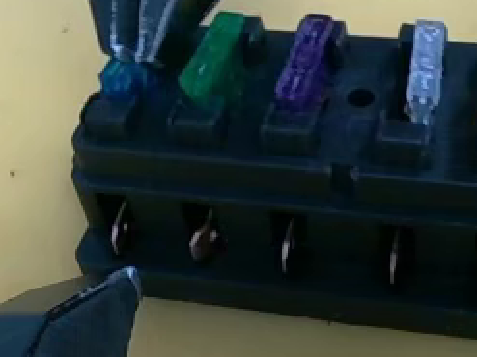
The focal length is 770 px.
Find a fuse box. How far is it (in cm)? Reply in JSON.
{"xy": [391, 197], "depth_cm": 11.6}
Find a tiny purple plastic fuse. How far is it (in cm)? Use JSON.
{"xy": [302, 87], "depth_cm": 11.6}
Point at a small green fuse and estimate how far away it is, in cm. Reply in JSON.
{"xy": [211, 78], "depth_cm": 11.8}
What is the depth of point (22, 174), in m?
0.150
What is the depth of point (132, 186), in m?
0.121
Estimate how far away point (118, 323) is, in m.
0.098
